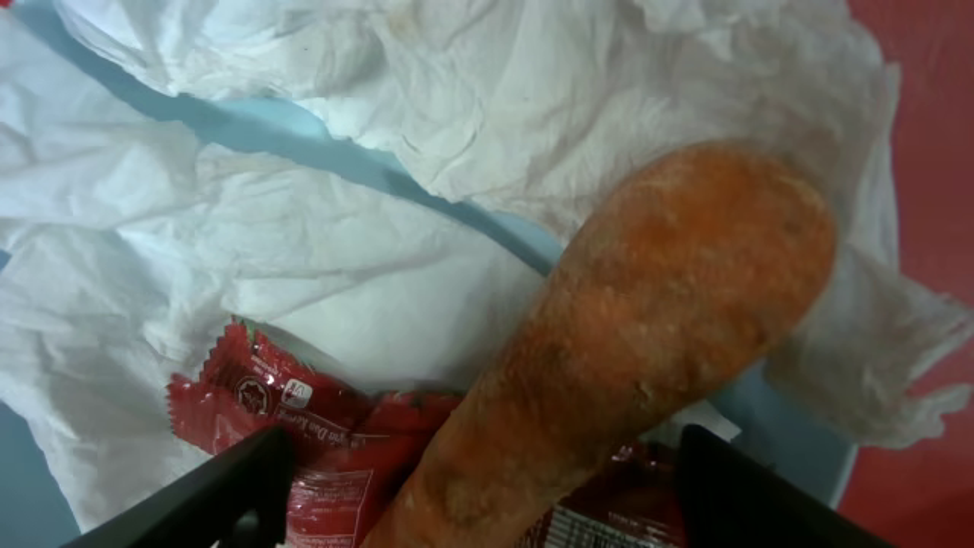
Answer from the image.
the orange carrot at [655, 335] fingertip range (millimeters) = 42
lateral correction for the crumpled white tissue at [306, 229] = left
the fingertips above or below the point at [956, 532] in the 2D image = above
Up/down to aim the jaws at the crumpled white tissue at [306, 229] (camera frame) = up
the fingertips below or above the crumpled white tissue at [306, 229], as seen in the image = below
